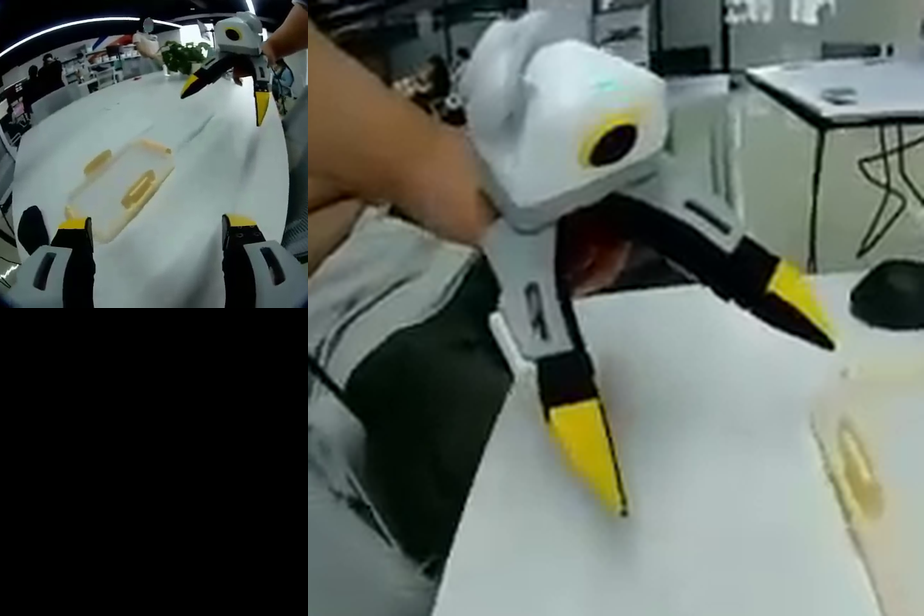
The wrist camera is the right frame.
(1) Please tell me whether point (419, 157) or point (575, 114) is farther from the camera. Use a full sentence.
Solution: Of point (419, 157) and point (575, 114), the more remote from the camera is point (419, 157).
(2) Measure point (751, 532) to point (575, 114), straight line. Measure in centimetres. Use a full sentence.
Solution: The 3D distance between point (751, 532) and point (575, 114) comes to 19.0 cm.
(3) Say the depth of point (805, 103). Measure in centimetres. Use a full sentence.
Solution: From the lens, point (805, 103) is about 46.9 cm away.
